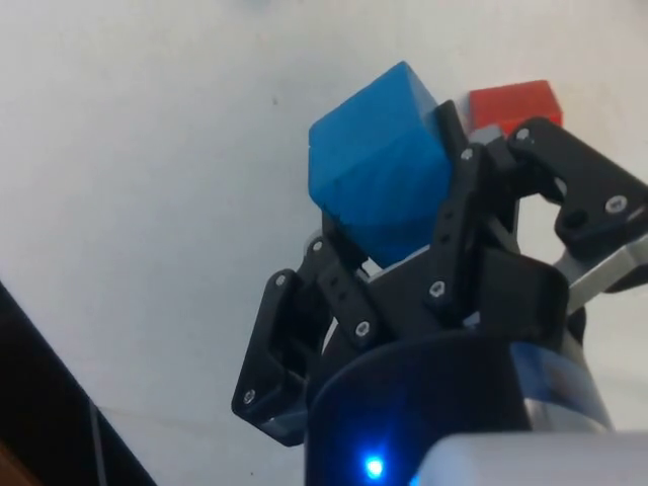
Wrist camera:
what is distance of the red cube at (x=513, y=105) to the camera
38.3 cm
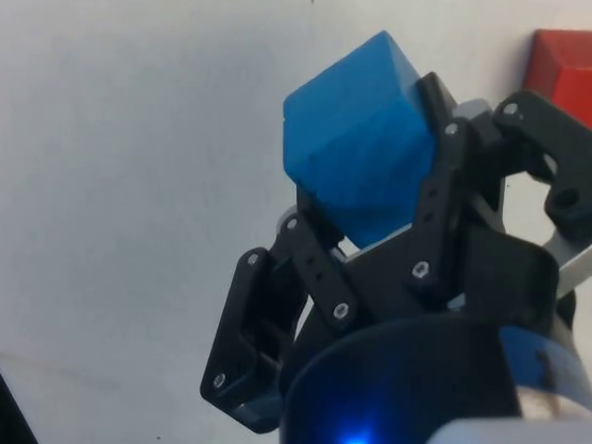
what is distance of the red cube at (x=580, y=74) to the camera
34.7 cm
